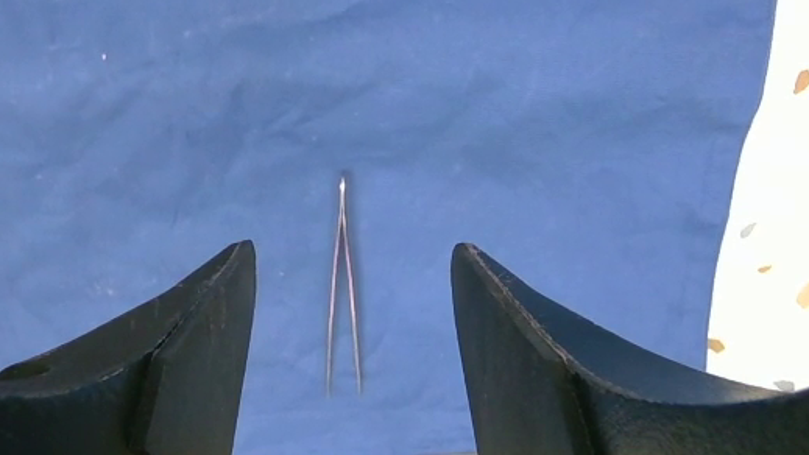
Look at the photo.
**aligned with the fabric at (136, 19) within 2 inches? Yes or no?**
No.

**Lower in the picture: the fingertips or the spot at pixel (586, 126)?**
The fingertips.

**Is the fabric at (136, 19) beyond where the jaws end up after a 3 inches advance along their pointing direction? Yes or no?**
Yes.

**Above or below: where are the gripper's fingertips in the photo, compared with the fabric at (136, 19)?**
Below.

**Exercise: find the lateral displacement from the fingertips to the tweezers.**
Left by 0.3 inches.

